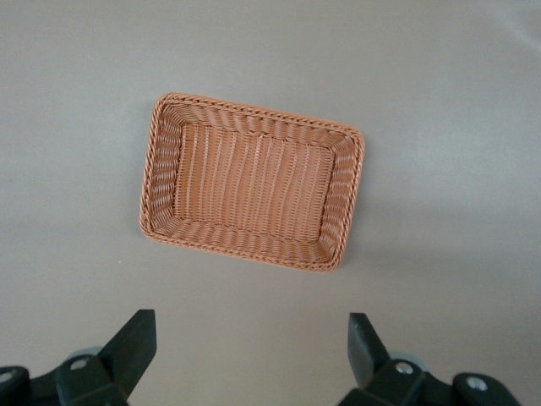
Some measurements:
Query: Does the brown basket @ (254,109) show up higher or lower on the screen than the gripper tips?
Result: Higher.
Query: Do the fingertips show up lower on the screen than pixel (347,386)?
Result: No.
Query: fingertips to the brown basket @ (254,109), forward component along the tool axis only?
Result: 0.375 m.
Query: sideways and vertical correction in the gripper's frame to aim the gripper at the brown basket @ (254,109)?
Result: 0.019 m left, 0.185 m up.
